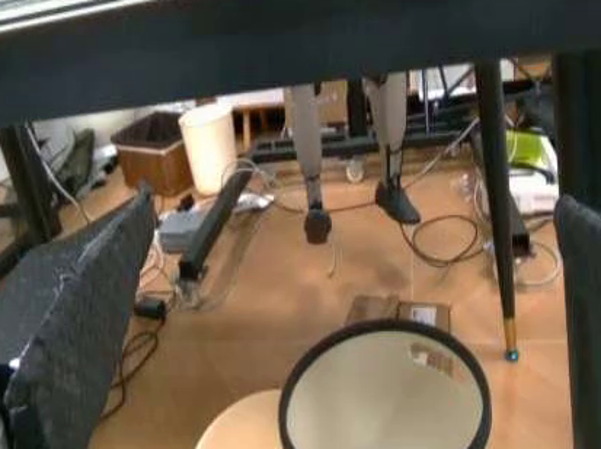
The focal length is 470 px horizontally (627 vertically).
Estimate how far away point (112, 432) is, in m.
1.142
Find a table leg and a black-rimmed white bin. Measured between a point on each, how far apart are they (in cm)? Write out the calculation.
Table leg: pixel (597, 82), depth ≈ 24.9 cm
Black-rimmed white bin: pixel (384, 407), depth ≈ 62.6 cm
Difference across the image ≈ 26.1 cm
Depth difference = 62.6 - 24.9 = 37.7 cm
Straight-line distance = √(difference across the image² + depth difference²) = √(26.1² + 37.7²) = 45.9 cm
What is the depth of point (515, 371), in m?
1.094
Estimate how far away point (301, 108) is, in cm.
121.2
